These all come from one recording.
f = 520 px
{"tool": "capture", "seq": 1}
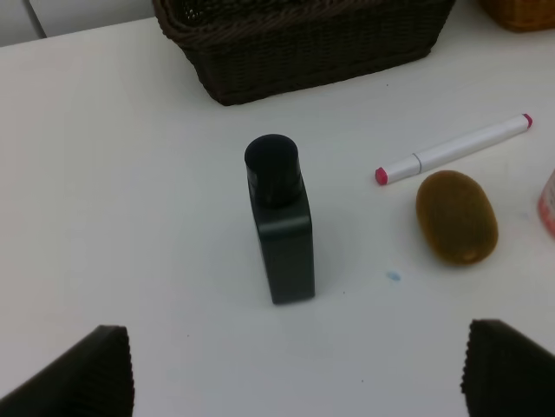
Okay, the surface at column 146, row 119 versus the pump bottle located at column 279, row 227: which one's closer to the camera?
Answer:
The pump bottle located at column 279, row 227.
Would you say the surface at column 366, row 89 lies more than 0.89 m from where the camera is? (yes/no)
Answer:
No.
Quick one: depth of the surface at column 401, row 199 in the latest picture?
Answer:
0.456 m.
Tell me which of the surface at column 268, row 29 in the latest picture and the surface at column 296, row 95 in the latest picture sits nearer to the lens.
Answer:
The surface at column 268, row 29 in the latest picture.
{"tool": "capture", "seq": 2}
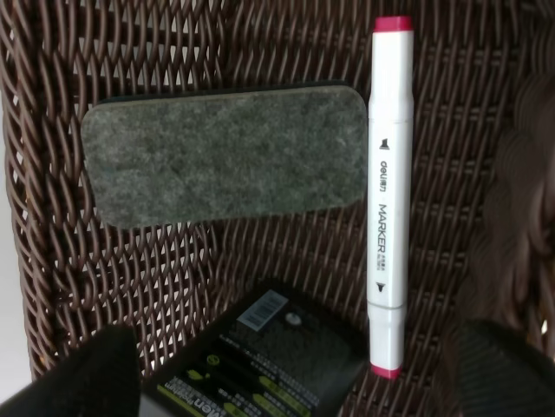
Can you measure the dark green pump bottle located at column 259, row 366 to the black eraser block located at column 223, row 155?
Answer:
0.086 m.
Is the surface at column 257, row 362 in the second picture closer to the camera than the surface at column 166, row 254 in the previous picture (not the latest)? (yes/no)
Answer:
Yes.
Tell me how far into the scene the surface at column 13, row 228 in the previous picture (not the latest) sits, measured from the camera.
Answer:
0.466 m.
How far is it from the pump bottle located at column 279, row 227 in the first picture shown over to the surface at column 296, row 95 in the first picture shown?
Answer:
0.256 m.
